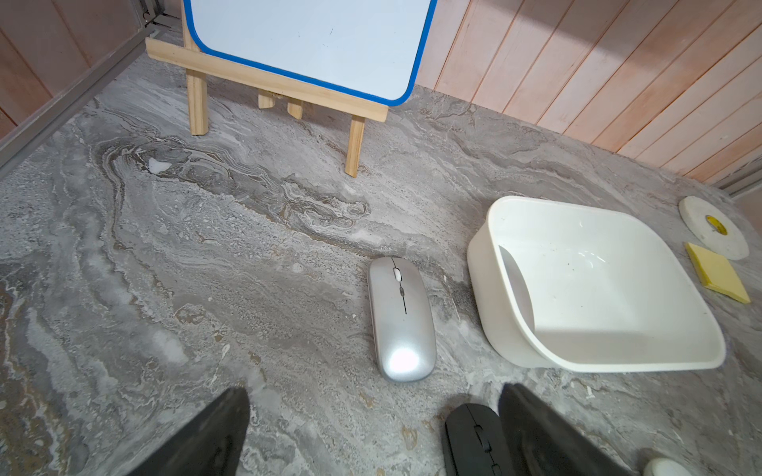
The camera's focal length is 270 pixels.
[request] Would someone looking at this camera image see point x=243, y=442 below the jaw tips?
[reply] Yes.
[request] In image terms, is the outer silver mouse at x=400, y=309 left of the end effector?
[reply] No.
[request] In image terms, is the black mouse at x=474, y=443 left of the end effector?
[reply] No.
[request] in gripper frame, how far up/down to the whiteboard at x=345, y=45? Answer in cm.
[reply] 12.9 cm up.
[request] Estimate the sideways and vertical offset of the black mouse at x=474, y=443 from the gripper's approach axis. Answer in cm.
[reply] 7.6 cm to the right / 12.9 cm down.
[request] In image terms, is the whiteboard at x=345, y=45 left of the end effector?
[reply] Yes.
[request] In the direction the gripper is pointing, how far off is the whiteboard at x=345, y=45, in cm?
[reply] 23.3 cm.
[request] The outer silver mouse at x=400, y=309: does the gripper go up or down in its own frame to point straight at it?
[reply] Down.
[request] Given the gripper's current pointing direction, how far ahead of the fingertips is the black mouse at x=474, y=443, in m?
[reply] 0.053 m.
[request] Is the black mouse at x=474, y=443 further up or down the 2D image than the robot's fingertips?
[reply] Down.
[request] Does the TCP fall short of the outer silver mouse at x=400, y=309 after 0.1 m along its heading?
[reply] Yes.
